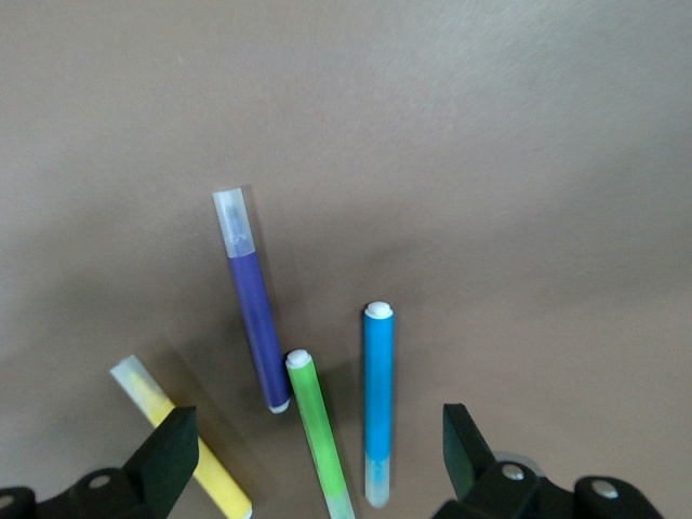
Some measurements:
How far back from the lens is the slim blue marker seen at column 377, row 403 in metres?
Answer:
0.242 m
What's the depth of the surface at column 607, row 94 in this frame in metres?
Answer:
0.205 m
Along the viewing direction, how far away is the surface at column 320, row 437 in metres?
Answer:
0.249 m
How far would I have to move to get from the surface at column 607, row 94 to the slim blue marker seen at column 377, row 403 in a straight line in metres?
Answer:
0.202 m
